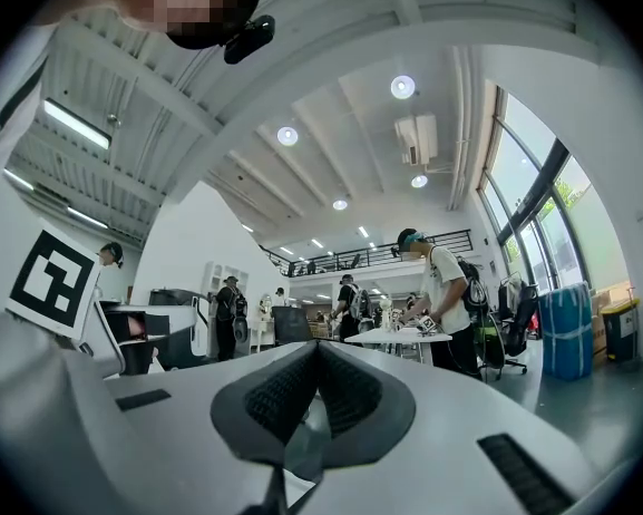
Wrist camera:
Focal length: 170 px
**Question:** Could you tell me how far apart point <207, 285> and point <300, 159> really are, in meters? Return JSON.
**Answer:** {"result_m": 4.732}

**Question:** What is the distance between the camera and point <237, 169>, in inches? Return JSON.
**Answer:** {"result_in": 209.1}

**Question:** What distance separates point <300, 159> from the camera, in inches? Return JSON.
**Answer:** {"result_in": 205.7}

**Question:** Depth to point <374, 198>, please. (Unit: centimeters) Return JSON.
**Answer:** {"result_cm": 624.9}

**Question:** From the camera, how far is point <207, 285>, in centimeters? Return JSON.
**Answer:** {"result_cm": 296.2}

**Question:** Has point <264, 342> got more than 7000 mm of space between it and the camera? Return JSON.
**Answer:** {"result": false}

